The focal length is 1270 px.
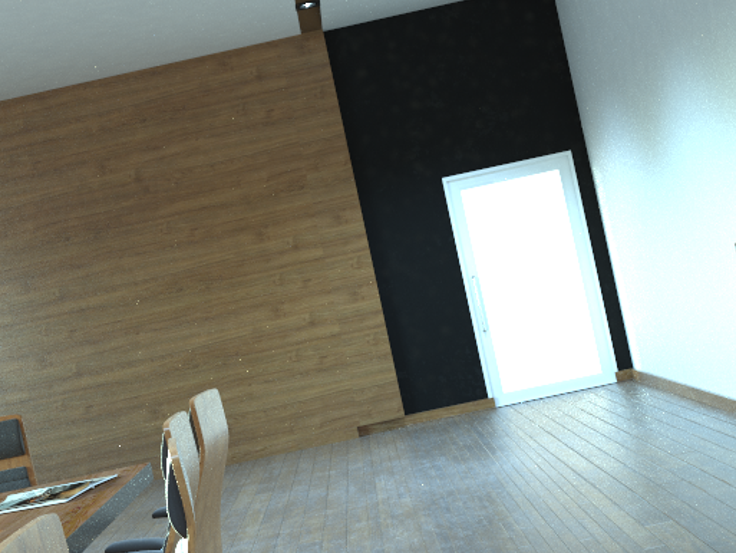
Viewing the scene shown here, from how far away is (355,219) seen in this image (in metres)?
11.6

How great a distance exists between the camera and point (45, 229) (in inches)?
456

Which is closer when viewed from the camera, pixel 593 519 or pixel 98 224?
pixel 593 519

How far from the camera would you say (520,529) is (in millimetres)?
6506

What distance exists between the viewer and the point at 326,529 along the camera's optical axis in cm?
755

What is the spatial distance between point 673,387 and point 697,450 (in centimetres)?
263

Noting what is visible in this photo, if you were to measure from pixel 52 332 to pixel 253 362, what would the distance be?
1.88 meters

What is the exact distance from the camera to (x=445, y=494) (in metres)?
7.89

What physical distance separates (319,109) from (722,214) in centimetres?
453

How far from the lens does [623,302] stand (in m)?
11.6

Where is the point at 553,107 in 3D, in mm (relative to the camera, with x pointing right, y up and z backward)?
(1685, 1546, -11764)

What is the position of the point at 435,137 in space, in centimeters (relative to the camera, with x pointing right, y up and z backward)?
(61, 128, -1174)

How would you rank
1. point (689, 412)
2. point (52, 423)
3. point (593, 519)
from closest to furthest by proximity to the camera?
point (593, 519)
point (689, 412)
point (52, 423)

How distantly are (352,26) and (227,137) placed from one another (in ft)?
5.04

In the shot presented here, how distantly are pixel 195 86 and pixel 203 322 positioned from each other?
2159mm

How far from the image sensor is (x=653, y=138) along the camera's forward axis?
939 centimetres

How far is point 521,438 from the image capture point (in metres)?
9.54

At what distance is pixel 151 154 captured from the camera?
38.0 ft

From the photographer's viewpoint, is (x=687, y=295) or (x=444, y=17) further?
(x=444, y=17)

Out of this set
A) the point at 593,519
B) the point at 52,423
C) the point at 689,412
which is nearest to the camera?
the point at 593,519

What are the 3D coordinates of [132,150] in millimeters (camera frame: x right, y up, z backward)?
(-2163, 1161, -11595)

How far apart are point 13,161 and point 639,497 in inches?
280
